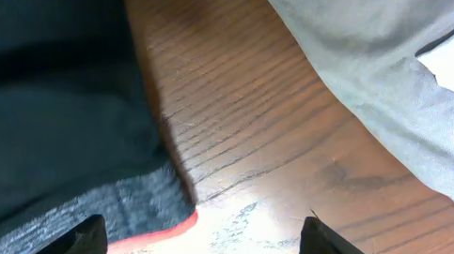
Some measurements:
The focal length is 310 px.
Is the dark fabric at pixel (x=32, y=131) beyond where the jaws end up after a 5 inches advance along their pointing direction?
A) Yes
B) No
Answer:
B
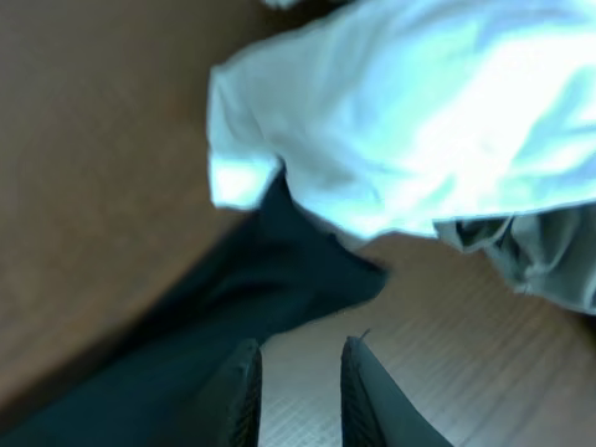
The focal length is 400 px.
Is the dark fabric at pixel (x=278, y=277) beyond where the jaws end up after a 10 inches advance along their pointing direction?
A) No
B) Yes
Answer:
A
